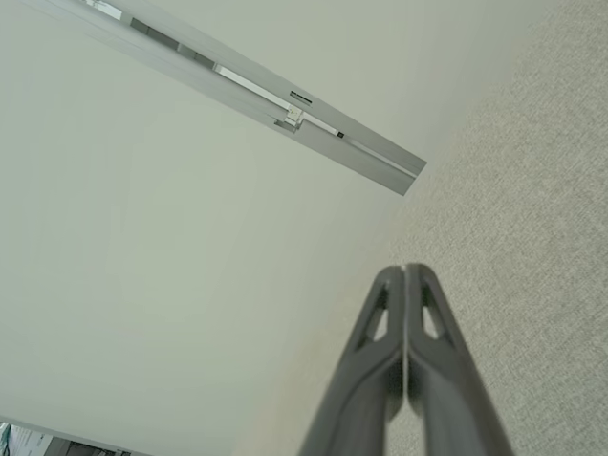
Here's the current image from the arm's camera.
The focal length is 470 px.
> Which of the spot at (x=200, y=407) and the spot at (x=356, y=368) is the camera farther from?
The spot at (x=200, y=407).
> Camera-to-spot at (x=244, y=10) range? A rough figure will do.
Approximately 70cm.
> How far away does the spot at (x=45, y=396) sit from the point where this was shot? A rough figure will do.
Approximately 121cm.
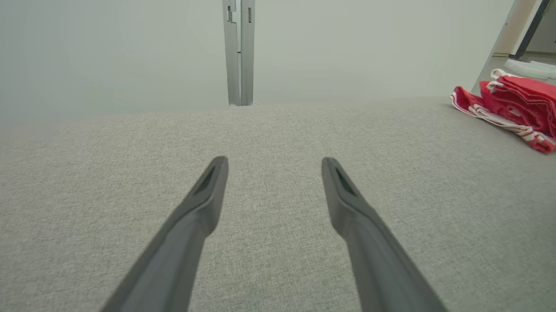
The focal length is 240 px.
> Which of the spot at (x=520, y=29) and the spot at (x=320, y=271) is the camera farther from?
The spot at (x=520, y=29).
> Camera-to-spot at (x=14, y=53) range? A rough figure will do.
Approximately 49cm.
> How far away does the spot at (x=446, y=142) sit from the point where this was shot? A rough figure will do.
Approximately 34cm.
